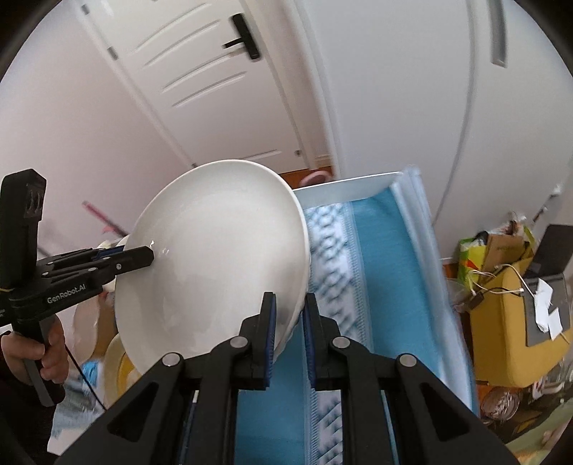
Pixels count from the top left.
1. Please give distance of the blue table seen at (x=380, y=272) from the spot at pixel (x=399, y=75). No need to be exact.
About 13 inches
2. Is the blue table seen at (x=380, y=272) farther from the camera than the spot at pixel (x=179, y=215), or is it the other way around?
The blue table seen at (x=380, y=272)
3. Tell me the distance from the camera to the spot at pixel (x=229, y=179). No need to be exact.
About 6 inches
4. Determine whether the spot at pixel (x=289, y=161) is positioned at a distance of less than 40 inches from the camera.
No
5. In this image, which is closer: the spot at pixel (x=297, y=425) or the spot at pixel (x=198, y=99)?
The spot at pixel (x=297, y=425)
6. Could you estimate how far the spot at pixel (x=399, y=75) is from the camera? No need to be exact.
About 10 inches
